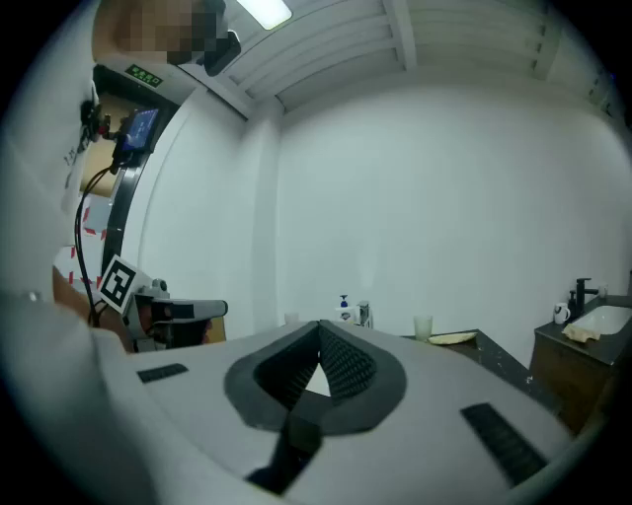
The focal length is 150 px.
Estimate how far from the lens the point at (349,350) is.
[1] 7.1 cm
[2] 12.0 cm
[1] 7.1 cm

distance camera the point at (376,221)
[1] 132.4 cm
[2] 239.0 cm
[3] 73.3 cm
[3] 73.3 cm

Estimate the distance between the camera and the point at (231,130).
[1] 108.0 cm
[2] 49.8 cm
[1] 108.0 cm

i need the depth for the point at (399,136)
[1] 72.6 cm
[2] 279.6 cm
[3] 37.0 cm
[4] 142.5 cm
[1] 72.6 cm

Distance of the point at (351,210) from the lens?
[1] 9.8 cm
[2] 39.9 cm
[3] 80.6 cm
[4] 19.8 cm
[3] 80.6 cm

